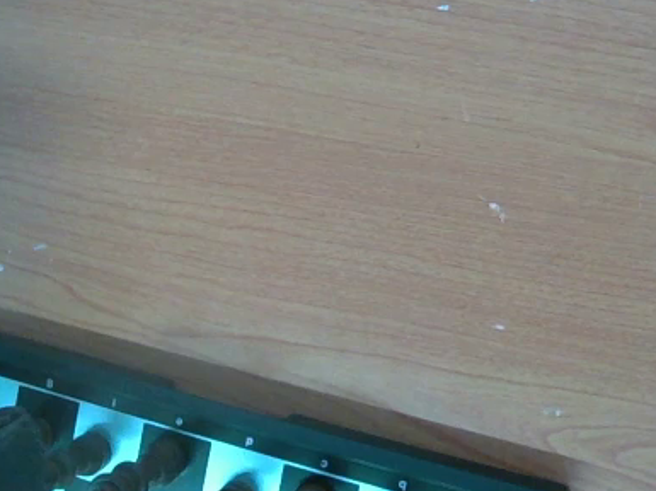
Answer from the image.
**Question:** Pixel 614,379 and pixel 109,188: which is further from the camera? Answer in JSON.
**Answer:** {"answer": "pixel 109,188"}

**Question:** Distance of pixel 97,265 from camera < 50 centimetres? Answer in JSON.
**Answer:** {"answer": true}

**Question:** How far does the camera sit from pixel 101,398, in cm? Answer in JSON.
**Answer:** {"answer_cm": 29.1}

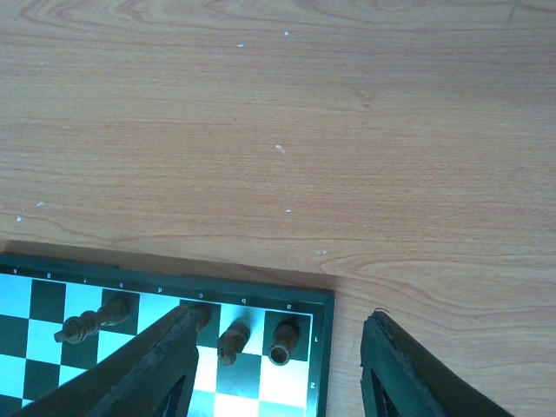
**Question:** Distance of pixel 302,215 from camera < 13 centimetres? Answer in JSON.
**Answer:** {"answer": false}

**Question:** How far does the camera sit from pixel 259,221, in cm? Answer in JSON.
**Answer:** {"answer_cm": 25.2}

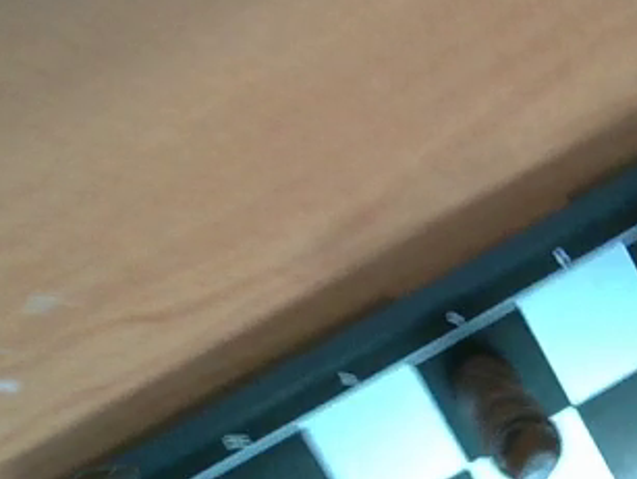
**Question:** Distance of pixel 465,438 from camera < 42 centimetres? Answer in JSON.
**Answer:** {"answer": true}

**Question:** How far does the camera sit from pixel 21,426, in cm? Answer in JSON.
**Answer:** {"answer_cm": 22.8}

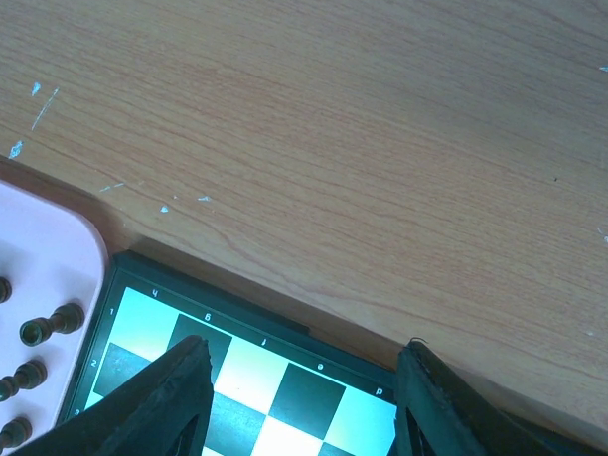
**Question:** Distance of pixel 260,406 from camera < 10 centimetres? Answer in JSON.
**Answer:** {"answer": false}

**Question:** How far does the camera sit from pixel 457,360, in cm? Answer in JSON.
**Answer:** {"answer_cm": 20.5}

